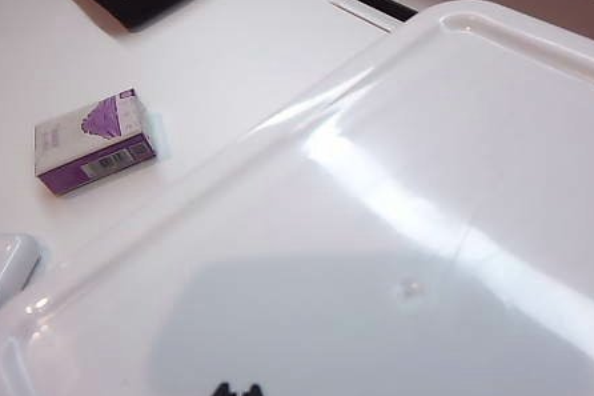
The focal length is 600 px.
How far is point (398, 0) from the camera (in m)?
0.477
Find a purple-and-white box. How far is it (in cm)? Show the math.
Position in the image: (99, 139)
Opposite edges: (35, 164), (144, 122)
Apparent span = √((144 − 35)² + (164 − 122)²) = 117 px
Real span ≈ 7.7 cm
Depth = focal length × real span ÷ apparent span = 600 × 7.7 ÷ 117 = 39.5 cm
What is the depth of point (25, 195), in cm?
42.8
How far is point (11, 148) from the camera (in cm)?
47.1
